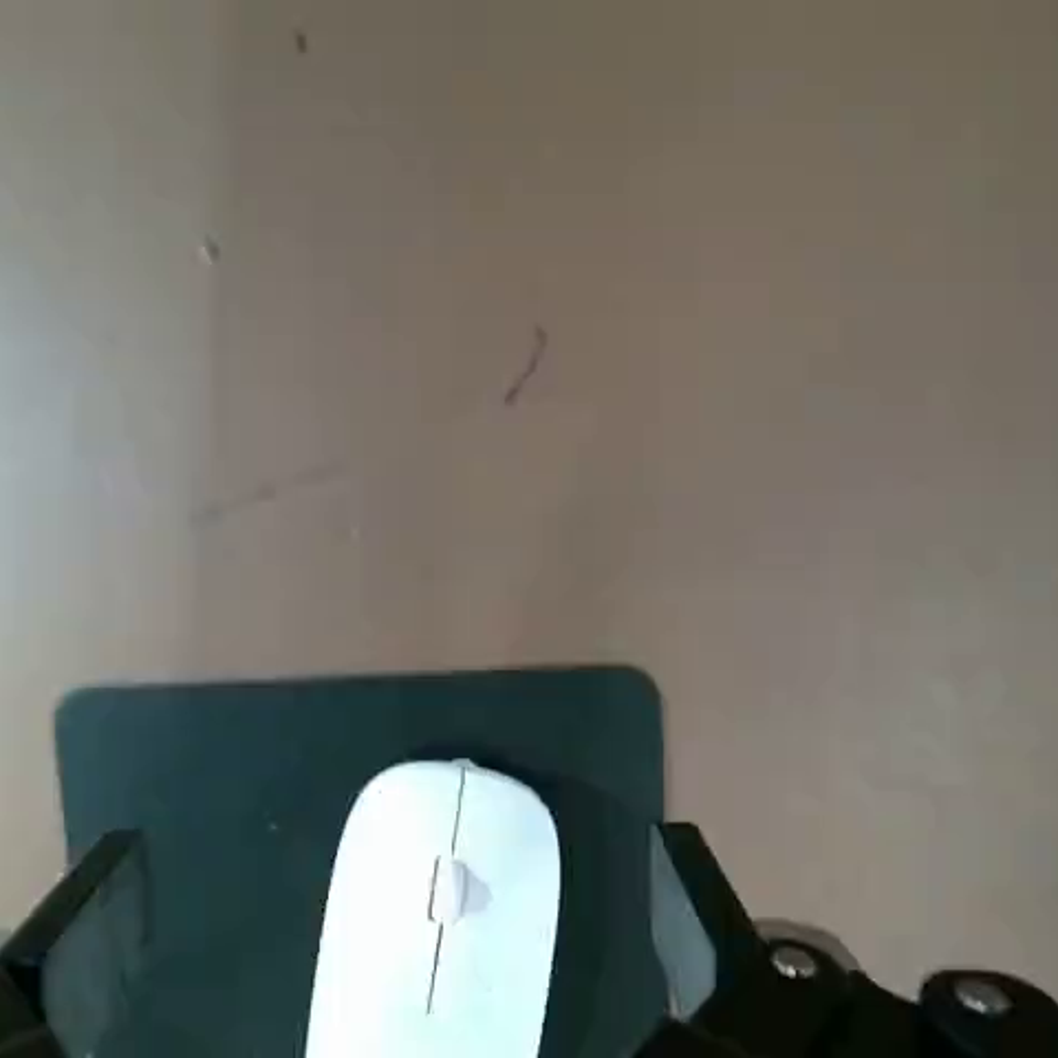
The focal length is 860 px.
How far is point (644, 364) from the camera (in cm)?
21.2
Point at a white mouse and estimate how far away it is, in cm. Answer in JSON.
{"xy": [444, 887], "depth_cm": 20.6}
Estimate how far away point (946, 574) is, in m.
0.21
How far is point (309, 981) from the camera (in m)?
0.23
